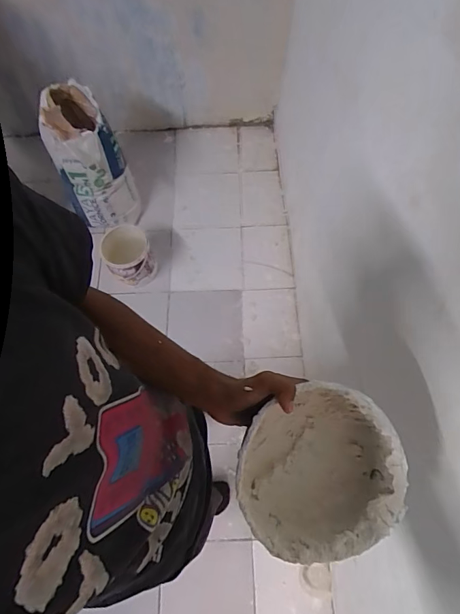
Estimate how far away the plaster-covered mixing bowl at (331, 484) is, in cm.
45.6
